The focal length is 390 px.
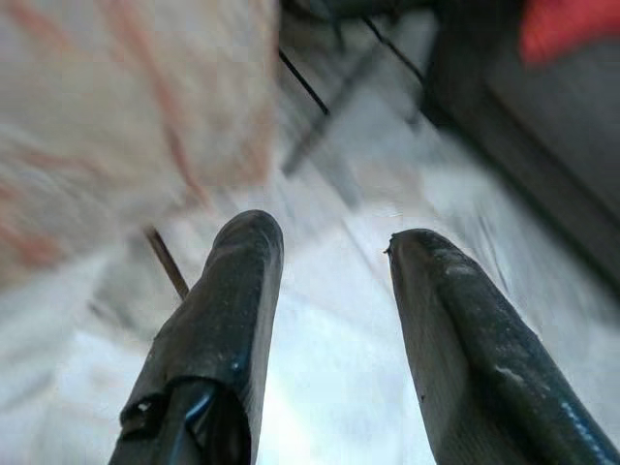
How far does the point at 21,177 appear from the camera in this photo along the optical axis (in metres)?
0.414

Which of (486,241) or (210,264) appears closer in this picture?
(210,264)

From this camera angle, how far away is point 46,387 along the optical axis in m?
0.683

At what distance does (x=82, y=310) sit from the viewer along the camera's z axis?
0.766 metres

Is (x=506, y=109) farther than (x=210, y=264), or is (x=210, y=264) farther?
(x=506, y=109)

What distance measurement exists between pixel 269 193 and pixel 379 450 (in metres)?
0.586

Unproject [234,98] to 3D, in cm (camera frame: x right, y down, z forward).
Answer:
(-9.7, -17.1, 50.3)

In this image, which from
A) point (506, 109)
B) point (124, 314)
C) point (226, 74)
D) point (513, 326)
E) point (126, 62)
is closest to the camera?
point (513, 326)

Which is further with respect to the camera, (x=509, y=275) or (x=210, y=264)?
(x=509, y=275)

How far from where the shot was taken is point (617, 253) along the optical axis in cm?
81.1

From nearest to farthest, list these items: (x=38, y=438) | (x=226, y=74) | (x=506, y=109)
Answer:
(x=226, y=74) → (x=38, y=438) → (x=506, y=109)

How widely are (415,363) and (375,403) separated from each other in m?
0.735

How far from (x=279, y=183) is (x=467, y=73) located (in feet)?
1.717

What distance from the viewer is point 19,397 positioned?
672 millimetres

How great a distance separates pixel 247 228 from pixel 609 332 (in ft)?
3.410

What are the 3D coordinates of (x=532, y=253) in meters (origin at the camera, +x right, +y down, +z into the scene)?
(0.534, 0.055, 0.936)

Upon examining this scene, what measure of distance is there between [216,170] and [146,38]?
0.753 ft

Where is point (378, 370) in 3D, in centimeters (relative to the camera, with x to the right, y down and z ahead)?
(13.5, 27.9, 77.7)

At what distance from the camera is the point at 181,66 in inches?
16.77

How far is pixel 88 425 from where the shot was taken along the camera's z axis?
657mm

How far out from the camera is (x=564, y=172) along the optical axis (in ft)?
2.770

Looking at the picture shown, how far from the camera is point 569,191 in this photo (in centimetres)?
84.7
